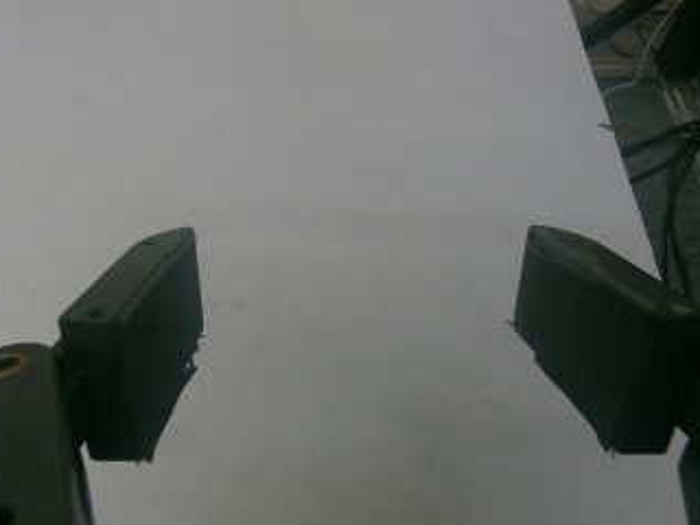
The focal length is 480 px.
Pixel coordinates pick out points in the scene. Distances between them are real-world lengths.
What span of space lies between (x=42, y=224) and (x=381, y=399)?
0.151m

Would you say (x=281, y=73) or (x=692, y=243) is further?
(x=692, y=243)

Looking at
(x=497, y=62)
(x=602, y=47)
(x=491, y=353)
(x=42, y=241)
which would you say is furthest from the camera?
(x=602, y=47)

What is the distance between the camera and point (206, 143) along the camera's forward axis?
207 mm

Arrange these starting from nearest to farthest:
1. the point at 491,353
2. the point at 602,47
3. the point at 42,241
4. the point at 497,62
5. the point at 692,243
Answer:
the point at 491,353 < the point at 42,241 < the point at 497,62 < the point at 692,243 < the point at 602,47

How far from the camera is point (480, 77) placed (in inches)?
8.82

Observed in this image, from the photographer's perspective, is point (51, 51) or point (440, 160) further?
point (51, 51)

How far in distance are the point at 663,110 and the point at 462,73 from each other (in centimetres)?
128.5

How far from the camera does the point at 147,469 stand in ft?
0.445

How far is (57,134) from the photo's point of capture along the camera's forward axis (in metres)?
0.213

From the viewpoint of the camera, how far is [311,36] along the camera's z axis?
0.247 metres

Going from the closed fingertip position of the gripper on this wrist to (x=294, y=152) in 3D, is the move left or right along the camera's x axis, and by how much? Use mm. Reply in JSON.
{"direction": "left", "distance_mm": 27}

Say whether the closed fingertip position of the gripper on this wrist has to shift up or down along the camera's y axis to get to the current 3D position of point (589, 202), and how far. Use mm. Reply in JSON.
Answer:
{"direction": "up", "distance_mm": 29}

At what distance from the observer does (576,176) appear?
0.622ft

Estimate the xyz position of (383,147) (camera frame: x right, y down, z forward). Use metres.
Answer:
(0.014, -0.048, 0.202)

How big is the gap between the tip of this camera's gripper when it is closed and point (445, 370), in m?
0.053

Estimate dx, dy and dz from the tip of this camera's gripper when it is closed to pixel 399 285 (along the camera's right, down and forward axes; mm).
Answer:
(14, 2, 54)

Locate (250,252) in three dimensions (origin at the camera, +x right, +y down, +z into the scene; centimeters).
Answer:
(-3.7, -0.4, 17.5)

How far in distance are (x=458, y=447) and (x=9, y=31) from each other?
1.033 feet

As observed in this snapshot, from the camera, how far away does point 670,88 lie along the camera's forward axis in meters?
1.277

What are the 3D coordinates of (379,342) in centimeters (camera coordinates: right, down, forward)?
(0.9, 2.6, 15.5)

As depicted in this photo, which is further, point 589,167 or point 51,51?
point 51,51

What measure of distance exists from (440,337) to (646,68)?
150.5cm

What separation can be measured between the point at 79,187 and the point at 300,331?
119 mm

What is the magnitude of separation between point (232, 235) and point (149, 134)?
7.3cm

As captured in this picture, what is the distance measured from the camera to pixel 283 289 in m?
0.167

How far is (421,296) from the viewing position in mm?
164
